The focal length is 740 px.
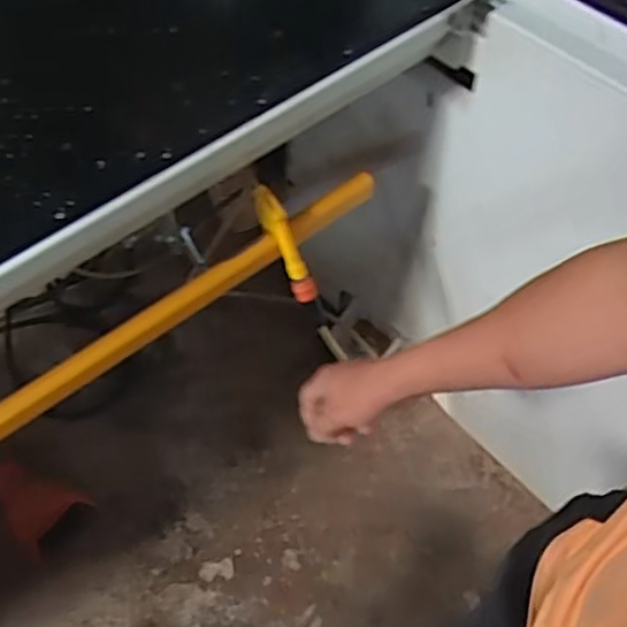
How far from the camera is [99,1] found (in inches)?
40.02

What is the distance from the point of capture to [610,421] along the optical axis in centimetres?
114.0

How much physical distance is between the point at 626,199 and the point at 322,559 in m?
0.917

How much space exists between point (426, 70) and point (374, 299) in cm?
73.5

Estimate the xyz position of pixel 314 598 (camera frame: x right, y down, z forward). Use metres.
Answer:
(0.002, 0.555, 1.424)

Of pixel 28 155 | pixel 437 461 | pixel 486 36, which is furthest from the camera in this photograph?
pixel 437 461

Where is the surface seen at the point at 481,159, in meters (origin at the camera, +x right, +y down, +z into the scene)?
(0.227, -0.209, 1.020)

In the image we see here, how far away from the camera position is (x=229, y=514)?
152.6 centimetres

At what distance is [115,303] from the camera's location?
1832 millimetres

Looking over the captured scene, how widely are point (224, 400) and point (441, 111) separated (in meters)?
0.897

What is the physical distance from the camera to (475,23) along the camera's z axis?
94.5cm

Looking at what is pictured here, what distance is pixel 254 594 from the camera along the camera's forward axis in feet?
4.661

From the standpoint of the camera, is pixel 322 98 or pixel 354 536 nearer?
pixel 322 98

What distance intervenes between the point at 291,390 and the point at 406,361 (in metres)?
1.062

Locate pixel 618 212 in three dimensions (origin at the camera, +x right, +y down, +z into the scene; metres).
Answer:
(0.364, -0.121, 0.907)

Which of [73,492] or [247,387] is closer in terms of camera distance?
[73,492]

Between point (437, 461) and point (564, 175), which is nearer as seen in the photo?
point (564, 175)

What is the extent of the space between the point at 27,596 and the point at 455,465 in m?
0.938

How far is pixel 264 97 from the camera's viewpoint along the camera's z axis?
800mm

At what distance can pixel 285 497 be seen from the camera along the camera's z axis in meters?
1.550

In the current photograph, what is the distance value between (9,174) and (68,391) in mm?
262

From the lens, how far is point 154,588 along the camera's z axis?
1440mm

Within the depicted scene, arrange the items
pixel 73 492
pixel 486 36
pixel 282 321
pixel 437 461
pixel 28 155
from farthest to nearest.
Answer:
pixel 282 321, pixel 437 461, pixel 73 492, pixel 486 36, pixel 28 155
